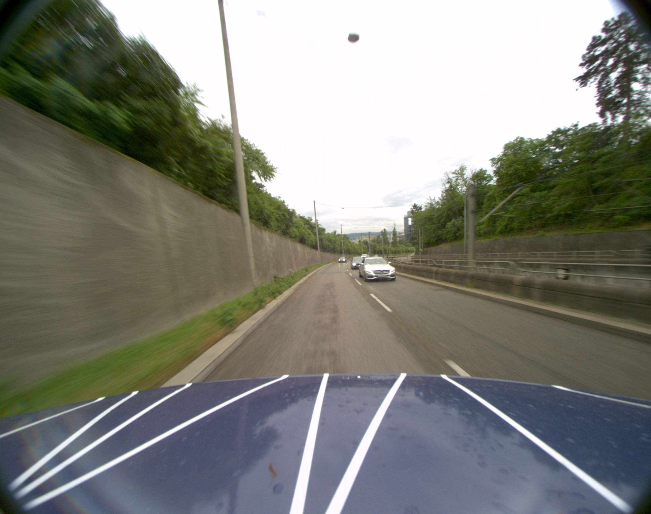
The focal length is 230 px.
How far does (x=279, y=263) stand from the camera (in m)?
14.6

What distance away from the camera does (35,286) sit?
2.59 m

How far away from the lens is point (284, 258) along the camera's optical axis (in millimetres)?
16352

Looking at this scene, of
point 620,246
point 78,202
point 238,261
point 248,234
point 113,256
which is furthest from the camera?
point 620,246

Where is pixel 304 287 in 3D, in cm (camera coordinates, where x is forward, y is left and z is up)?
(1266, 124, -156)

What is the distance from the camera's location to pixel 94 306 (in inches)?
126

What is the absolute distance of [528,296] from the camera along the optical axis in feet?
20.3

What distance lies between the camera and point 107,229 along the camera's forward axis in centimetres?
358

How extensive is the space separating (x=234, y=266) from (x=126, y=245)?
13.5ft

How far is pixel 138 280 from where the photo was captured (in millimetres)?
3977

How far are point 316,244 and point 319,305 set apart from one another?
133 feet

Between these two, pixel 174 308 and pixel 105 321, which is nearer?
pixel 105 321

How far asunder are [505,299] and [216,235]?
29.6 feet

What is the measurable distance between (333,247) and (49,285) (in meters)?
61.7

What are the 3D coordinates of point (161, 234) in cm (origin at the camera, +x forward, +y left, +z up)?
(473, 342, 52)

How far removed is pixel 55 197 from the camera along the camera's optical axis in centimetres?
296

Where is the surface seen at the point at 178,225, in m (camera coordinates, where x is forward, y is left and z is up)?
(5.32, 3.46, 0.80)

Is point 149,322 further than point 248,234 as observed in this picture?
No

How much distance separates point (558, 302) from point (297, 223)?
28.0m

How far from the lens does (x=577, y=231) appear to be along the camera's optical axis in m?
22.5

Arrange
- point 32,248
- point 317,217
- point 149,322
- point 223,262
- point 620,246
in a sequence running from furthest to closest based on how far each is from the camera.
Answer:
point 317,217 > point 620,246 > point 223,262 > point 149,322 > point 32,248

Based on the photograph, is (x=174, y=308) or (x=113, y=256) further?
(x=174, y=308)

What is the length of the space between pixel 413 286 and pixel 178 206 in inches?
400
